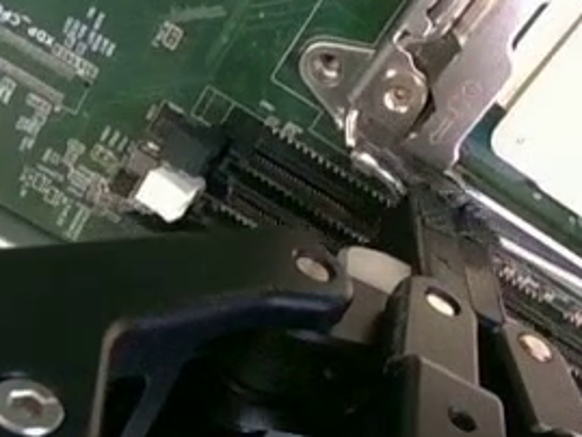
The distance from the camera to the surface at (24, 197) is 0.176 m.
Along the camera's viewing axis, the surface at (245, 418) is 0.107 m out.
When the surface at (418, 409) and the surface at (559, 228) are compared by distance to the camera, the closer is the surface at (418, 409).
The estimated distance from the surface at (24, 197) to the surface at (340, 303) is 0.091 m.
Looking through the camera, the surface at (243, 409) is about 0.106 m away.
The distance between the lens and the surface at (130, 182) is 0.170 m.
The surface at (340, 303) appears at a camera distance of 0.109 m.
